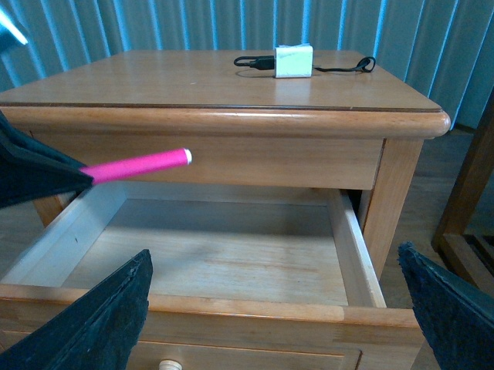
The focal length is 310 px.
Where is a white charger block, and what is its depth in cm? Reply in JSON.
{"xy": [294, 59], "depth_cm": 38.4}
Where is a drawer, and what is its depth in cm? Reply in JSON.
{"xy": [265, 277], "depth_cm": 38.4}
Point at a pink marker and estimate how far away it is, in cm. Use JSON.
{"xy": [102, 176], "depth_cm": 19.1}
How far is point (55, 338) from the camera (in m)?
0.062
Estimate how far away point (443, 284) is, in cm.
8.0
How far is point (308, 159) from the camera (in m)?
0.317
